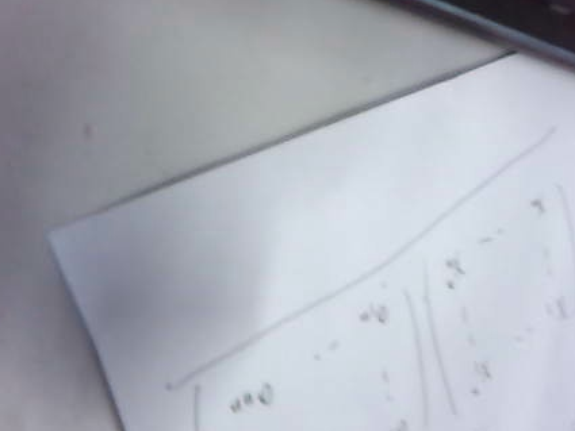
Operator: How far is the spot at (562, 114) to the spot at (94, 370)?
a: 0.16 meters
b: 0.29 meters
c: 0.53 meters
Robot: a
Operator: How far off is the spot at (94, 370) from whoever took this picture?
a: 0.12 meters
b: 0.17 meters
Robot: a
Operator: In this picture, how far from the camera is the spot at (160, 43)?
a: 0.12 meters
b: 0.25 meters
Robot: a
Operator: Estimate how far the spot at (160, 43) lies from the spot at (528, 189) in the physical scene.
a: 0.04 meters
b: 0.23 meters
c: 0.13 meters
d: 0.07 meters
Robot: c
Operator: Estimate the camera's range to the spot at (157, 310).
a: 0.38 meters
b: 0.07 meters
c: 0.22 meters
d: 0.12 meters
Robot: d
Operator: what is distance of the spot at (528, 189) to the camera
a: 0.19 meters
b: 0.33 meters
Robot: a
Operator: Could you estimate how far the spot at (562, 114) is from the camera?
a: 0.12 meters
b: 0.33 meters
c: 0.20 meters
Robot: c
